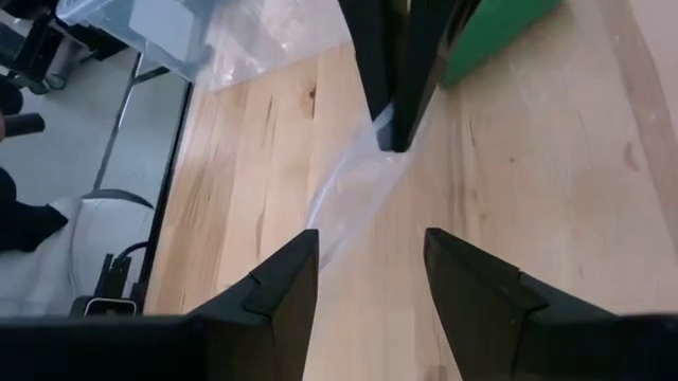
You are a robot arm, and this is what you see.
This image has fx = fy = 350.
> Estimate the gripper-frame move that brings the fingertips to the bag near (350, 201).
0.2 cm left, 4.7 cm down, 15.0 cm forward.
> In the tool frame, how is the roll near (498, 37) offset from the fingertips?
9.8 cm right, 7.1 cm up, 16.0 cm forward.
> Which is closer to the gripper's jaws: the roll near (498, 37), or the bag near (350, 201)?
The bag.
